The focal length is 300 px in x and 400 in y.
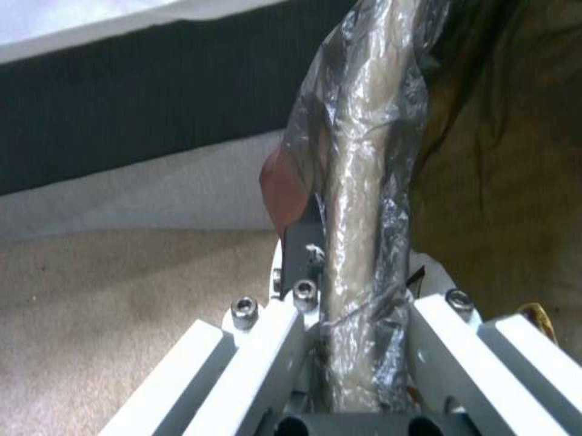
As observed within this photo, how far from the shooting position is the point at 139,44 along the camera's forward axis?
0.910ft

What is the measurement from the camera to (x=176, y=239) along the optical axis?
1.814ft

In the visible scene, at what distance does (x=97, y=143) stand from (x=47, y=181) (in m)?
0.082

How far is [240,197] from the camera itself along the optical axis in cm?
48.5

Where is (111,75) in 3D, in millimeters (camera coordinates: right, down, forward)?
(-177, -109, 290)

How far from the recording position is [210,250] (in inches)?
21.32

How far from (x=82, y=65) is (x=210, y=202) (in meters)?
0.244

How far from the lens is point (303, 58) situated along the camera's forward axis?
335 mm

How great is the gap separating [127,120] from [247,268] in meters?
0.268

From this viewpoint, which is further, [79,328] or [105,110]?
[79,328]

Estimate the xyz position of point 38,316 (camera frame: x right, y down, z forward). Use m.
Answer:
(-0.435, 0.124, 0.504)

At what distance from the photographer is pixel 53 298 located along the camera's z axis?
517mm

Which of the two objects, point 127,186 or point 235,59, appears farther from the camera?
point 127,186

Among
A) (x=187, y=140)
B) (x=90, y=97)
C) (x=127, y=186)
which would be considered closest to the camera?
(x=90, y=97)

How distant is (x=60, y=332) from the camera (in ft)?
1.614

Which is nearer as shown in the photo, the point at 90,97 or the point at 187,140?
the point at 90,97

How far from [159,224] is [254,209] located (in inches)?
7.24

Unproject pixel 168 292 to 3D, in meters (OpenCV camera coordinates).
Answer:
(-0.212, 0.094, 0.514)

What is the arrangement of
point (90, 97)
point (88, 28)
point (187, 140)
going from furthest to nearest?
point (187, 140) → point (90, 97) → point (88, 28)

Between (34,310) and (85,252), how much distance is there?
0.105 meters

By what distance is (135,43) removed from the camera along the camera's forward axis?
0.275m

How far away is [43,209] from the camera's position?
507 millimetres

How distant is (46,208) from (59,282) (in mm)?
102
